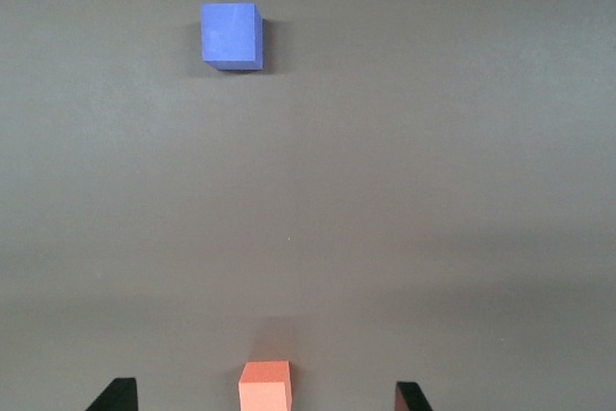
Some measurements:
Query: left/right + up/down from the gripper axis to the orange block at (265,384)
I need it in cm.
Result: 3.0 centimeters left; 18.6 centimeters down.
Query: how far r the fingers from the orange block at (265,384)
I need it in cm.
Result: 43.0 centimeters.
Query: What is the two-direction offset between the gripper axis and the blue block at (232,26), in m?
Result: 0.061 meters left; 0.245 meters up.
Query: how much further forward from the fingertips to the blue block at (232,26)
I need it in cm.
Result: 35.5 centimeters.
